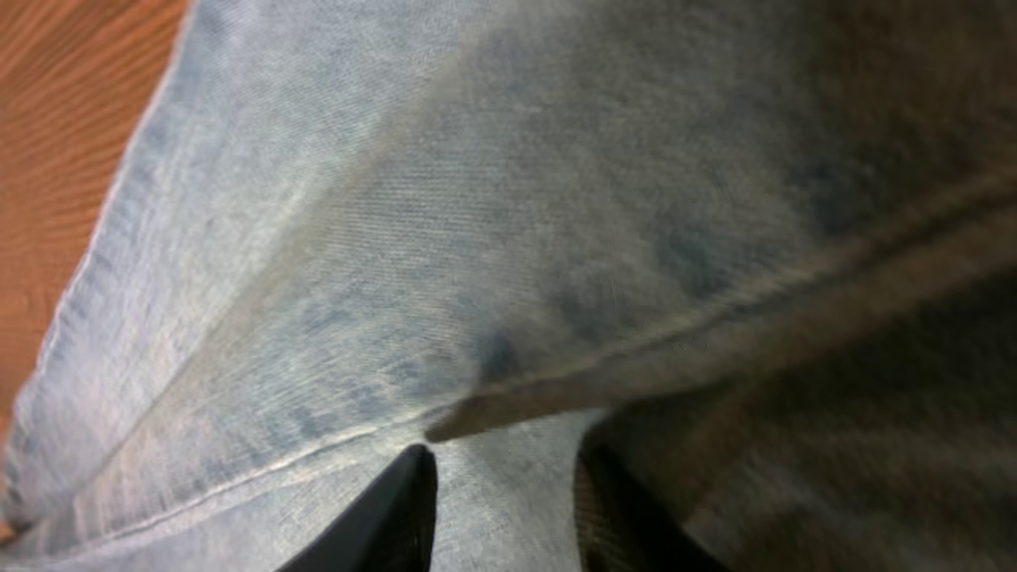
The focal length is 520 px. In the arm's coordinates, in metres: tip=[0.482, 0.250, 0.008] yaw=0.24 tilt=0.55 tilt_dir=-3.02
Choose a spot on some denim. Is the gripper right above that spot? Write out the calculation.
Denim: pixel (488, 220)
Where the gripper would land: (538, 433)
Gap right in the image ~ -0.012 m
Gap up in the image ~ 0.043 m
Image right, in the arm's axes = (cos(yaw), sin(yaw)) = (cos(0.24), sin(0.24)) = (0.971, 0.238)
Image up, in the arm's axes = (-sin(yaw), cos(yaw)) = (-0.238, 0.971)
Move = gap right * image right + gap up * image up = -0.012 * (0.971, 0.238) + 0.043 * (-0.238, 0.971) = (-0.022, 0.039) m
Target = tip + move = (0.482, 0.250) + (-0.022, 0.039) = (0.460, 0.289) m
Length of the move = sqrt((-0.022)**2 + 0.039**2) = 0.045 m
Lined up (within 0.02 m)? 0.045 >= 0.02, so no
